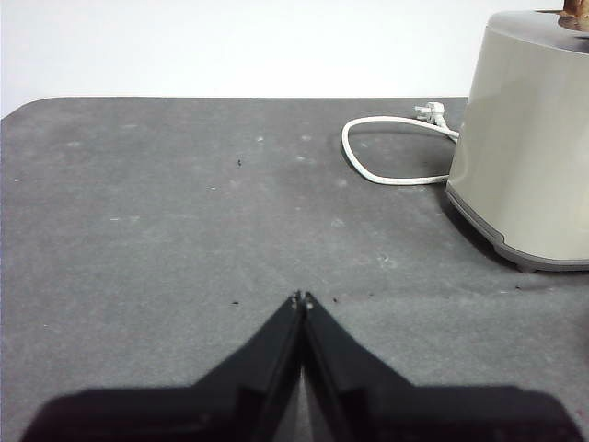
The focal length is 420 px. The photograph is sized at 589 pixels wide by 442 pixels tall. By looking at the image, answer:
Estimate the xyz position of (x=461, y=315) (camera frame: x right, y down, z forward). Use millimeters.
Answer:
(116, 68, 305)

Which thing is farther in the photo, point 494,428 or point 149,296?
point 149,296

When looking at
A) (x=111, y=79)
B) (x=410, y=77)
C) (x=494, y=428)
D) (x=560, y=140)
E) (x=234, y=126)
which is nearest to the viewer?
(x=494, y=428)

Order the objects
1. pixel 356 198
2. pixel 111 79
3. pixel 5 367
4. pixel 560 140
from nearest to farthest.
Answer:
1. pixel 5 367
2. pixel 560 140
3. pixel 356 198
4. pixel 111 79

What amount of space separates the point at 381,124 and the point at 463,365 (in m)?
0.459

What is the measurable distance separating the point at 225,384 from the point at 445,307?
265 mm

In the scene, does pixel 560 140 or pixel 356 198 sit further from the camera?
pixel 356 198

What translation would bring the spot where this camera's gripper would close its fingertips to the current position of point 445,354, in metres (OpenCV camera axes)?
(0.095, 0.060, 0.142)

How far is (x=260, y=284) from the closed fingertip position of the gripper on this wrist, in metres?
0.198

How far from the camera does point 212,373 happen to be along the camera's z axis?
8.4cm

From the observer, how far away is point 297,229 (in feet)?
1.295

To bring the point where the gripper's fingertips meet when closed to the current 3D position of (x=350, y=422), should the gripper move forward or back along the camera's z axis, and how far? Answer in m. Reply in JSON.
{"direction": "back", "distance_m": 0.067}

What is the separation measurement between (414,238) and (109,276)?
262 mm

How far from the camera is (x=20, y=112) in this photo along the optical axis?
64.6 centimetres

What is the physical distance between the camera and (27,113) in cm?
64.3

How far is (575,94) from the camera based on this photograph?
0.267 m

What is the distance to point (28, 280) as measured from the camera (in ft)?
1.055

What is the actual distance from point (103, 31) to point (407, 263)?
62.2cm

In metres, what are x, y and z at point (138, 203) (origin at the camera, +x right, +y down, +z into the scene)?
(-0.164, -0.018, 0.424)

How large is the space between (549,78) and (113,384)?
0.336 metres

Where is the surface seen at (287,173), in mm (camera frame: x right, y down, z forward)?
(-16, -58, 499)

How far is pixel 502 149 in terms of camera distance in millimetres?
328

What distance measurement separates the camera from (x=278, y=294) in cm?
31.8

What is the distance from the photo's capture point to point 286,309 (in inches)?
4.54

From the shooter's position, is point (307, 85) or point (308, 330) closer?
point (308, 330)

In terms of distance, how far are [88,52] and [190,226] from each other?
18.77 inches

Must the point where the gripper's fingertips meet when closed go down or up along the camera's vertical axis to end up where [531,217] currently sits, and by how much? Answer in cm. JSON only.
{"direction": "up", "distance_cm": 3.0}
